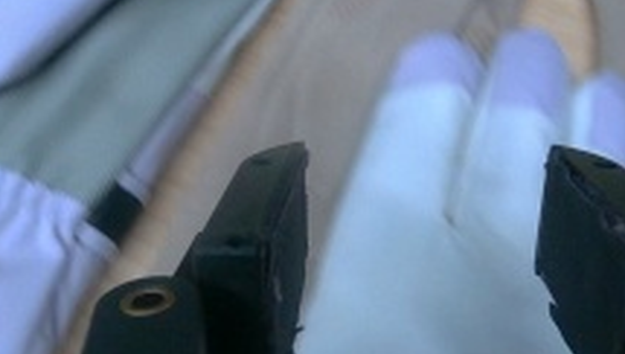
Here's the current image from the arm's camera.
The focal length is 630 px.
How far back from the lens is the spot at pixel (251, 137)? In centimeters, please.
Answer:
22.9 cm
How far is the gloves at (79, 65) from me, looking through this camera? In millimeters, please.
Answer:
217 mm
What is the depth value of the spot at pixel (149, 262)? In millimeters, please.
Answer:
214 mm
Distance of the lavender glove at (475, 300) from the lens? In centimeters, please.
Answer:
15.5 cm
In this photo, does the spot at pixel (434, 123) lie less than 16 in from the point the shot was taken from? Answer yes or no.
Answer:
yes
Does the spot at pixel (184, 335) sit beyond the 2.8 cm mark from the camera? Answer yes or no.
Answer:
yes
